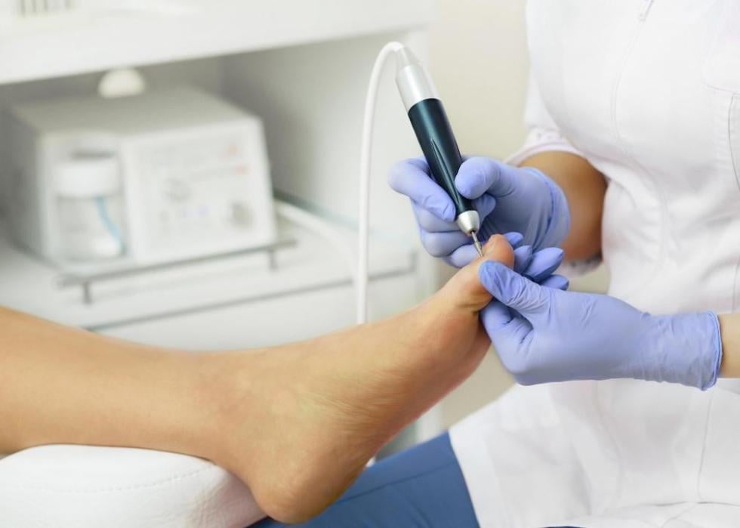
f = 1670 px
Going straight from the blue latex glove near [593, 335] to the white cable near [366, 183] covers thirty-four centimetres.
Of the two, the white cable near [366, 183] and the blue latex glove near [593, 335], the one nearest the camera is the blue latex glove.
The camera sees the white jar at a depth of one hundred fifty-nine centimetres.
